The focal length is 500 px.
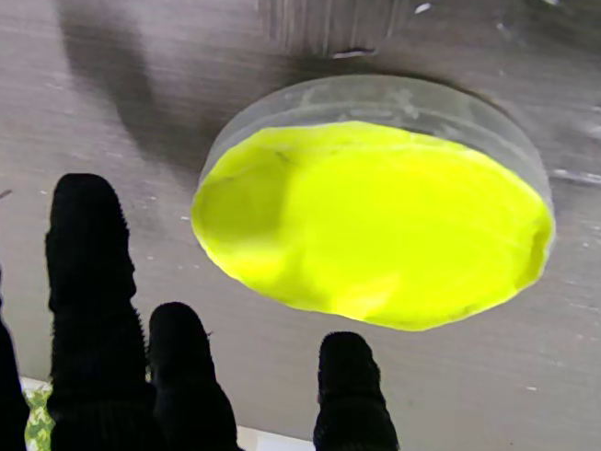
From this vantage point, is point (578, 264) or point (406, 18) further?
point (578, 264)

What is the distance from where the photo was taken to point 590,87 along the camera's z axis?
0.112m

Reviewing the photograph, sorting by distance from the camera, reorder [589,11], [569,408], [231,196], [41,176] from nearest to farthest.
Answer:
[589,11] < [231,196] < [41,176] < [569,408]

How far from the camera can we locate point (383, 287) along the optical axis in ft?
0.474

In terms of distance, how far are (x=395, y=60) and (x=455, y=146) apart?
2.2 centimetres

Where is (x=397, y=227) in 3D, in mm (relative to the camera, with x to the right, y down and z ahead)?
(21, 0, 123)

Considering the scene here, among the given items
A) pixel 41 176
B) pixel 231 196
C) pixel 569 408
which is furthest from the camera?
pixel 569 408

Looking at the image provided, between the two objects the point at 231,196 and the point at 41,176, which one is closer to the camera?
the point at 231,196

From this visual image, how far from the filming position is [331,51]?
10.6 cm

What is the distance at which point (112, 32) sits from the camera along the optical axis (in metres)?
0.105

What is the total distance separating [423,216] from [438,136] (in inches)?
0.87

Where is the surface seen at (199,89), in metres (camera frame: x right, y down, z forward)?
(-0.024, -0.033, 0.118)

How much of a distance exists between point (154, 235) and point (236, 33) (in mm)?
96

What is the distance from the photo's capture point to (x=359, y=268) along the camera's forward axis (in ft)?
0.452

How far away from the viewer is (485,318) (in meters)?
0.206

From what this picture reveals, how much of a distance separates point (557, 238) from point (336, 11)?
97 millimetres

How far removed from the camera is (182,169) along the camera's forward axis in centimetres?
14.4

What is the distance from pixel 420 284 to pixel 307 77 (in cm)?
6.3

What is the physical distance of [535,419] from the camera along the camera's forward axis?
0.304 metres

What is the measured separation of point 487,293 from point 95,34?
0.116m

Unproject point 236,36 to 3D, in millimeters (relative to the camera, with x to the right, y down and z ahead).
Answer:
(-14, -40, 104)

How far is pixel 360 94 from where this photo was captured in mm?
106

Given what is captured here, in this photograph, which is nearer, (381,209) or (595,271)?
(381,209)
